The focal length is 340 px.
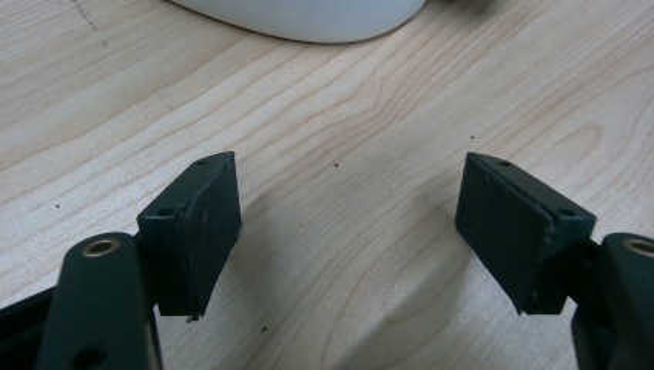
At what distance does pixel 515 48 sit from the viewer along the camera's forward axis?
139 millimetres

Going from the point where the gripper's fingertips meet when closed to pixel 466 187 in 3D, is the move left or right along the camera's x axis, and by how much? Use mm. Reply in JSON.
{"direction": "right", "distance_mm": 28}

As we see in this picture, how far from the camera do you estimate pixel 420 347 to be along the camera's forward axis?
90mm

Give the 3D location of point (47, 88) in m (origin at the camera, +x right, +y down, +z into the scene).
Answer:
(-0.106, -0.037, 0.126)

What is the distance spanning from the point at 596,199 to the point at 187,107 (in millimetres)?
145

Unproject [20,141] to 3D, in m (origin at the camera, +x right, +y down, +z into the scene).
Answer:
(-0.107, -0.015, 0.116)

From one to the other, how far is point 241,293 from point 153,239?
0.038 m

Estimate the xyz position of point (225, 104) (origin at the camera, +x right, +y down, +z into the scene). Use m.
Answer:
(-0.038, -0.030, 0.124)

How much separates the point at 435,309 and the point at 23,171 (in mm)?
139

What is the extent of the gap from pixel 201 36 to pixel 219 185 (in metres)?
0.088

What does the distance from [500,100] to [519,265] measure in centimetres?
7.9

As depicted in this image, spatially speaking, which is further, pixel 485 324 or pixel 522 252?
pixel 485 324

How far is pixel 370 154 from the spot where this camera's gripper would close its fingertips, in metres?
0.014

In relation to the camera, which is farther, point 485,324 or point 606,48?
point 606,48

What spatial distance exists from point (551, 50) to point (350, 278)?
127 millimetres

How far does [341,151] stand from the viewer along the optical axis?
116 millimetres

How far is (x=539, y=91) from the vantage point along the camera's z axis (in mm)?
129

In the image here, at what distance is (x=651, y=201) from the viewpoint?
11.0 cm

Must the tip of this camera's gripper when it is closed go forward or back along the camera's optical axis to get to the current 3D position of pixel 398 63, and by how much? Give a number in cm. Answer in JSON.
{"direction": "forward", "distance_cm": 2.2}

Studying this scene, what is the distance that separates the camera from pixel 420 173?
0.113 meters

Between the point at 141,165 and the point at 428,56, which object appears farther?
the point at 428,56

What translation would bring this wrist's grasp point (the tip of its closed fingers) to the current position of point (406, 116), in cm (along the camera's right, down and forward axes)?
(1.9, -2.7, 1.2)

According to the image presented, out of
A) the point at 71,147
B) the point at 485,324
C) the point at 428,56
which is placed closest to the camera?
the point at 485,324

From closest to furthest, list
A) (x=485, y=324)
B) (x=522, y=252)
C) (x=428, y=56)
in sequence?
1. (x=522, y=252)
2. (x=485, y=324)
3. (x=428, y=56)

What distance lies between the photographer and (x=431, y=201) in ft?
0.358

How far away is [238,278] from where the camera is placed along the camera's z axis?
98 mm

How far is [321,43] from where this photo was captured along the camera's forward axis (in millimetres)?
138
